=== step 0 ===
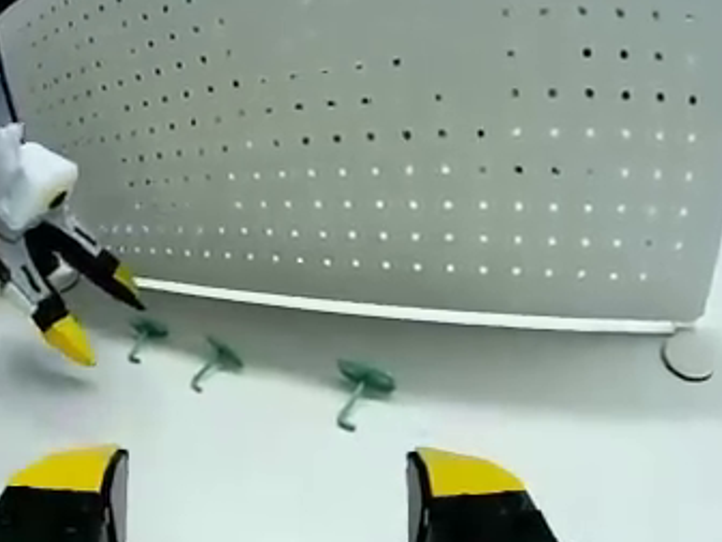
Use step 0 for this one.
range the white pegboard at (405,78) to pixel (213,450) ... 277 millimetres
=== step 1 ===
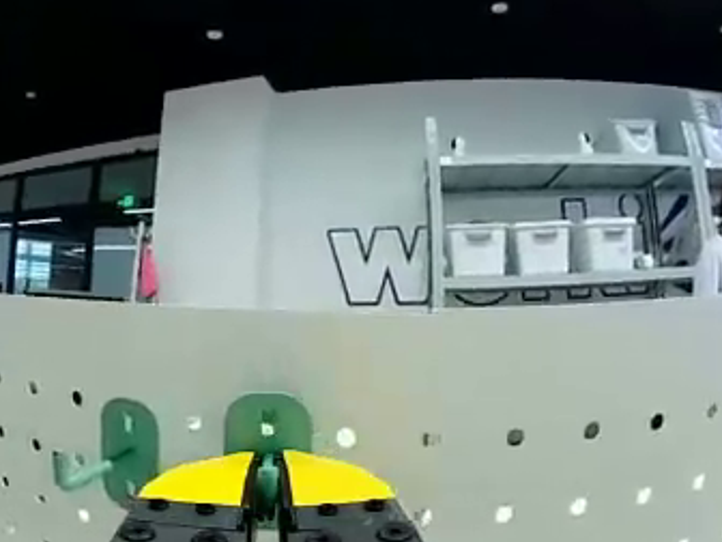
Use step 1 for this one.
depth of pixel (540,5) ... 2107 millimetres
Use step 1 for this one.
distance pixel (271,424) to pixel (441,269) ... 1924 millimetres
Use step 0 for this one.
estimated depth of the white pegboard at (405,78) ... 285 millimetres
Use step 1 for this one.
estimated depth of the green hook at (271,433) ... 121 millimetres
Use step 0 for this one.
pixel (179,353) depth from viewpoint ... 368 millimetres
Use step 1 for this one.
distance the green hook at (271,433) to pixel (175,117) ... 3010 millimetres
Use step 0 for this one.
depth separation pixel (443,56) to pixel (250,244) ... 131 millimetres
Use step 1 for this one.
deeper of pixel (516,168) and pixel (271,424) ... pixel (516,168)
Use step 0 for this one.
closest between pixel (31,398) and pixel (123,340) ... pixel (31,398)
